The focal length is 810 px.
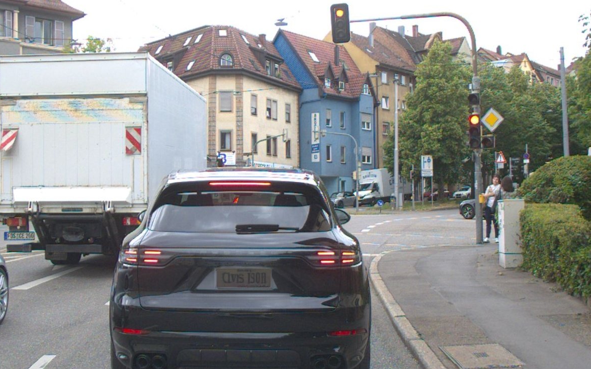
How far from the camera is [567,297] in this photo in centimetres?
983

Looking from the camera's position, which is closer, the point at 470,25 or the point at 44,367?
the point at 44,367

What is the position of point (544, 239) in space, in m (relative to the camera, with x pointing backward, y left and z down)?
(-11.22, -3.34, 0.70)

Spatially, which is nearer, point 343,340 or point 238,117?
point 343,340

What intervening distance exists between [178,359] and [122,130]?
7.99 meters

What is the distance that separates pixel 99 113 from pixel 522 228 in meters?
6.99

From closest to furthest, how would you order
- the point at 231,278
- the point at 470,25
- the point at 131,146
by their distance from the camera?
the point at 231,278, the point at 131,146, the point at 470,25

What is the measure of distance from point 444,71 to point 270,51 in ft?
62.7

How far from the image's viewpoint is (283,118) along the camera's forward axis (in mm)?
76448

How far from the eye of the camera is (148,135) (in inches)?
511

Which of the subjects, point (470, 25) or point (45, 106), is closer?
point (45, 106)

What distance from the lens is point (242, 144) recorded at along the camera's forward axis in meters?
69.2

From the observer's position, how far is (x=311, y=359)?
5.53 meters

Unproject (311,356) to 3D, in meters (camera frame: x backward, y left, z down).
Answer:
(-5.54, -0.10, 1.11)

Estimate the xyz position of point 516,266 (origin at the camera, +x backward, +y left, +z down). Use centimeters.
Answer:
(-1323, -351, 124)

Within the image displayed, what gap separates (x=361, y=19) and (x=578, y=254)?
14.5 meters

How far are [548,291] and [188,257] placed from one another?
6.28m

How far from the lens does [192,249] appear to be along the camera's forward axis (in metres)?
5.73

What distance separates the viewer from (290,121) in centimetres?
7775

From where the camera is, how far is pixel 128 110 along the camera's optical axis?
13.0m

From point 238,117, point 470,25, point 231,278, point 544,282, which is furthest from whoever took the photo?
point 238,117

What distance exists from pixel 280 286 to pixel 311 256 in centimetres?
31

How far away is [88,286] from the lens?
12201 mm
